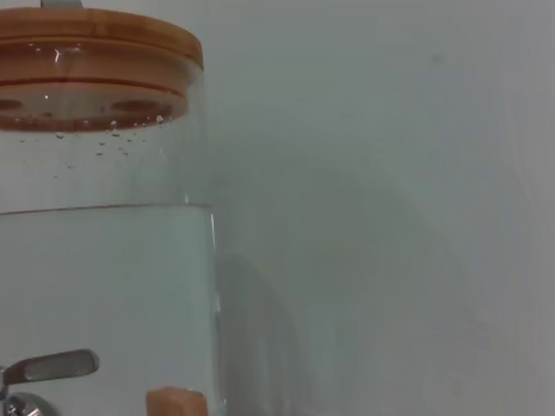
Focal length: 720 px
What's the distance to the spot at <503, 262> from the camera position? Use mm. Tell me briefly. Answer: The z-distance from the camera to the spot at <503, 262> is 409 mm.
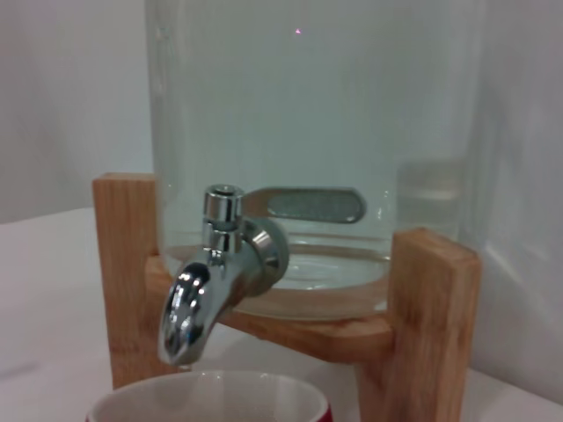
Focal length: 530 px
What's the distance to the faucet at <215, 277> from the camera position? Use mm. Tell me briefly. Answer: The z-distance from the camera to the faucet at <215, 277> is 182 mm.
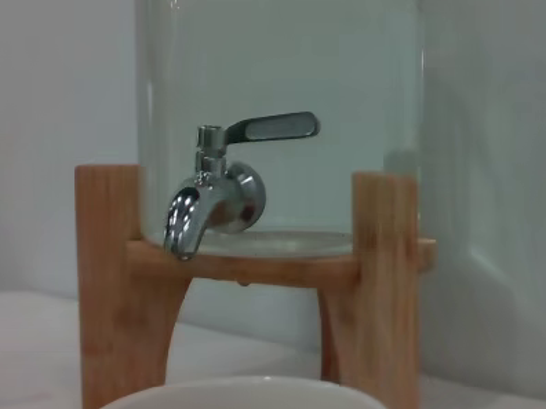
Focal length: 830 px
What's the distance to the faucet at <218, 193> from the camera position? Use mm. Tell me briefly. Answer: The z-distance from the camera to the faucet at <218, 193> is 364 mm.
